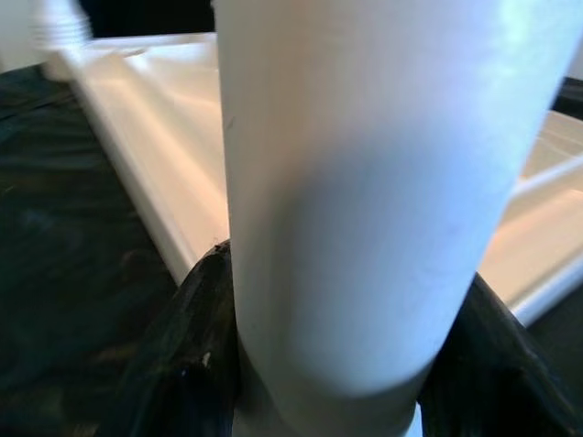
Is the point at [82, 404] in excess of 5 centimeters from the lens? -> yes
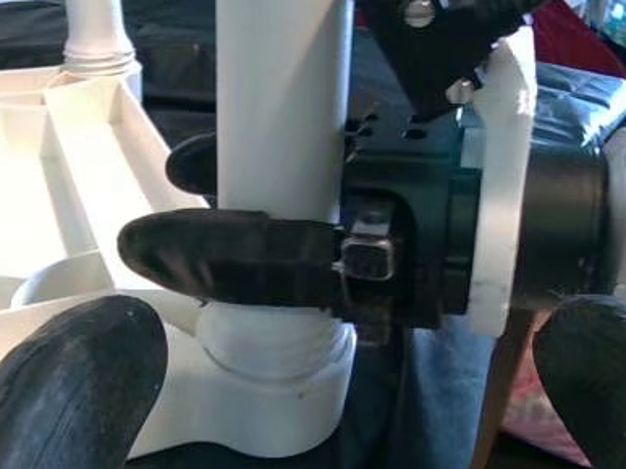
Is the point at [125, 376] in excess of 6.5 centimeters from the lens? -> yes
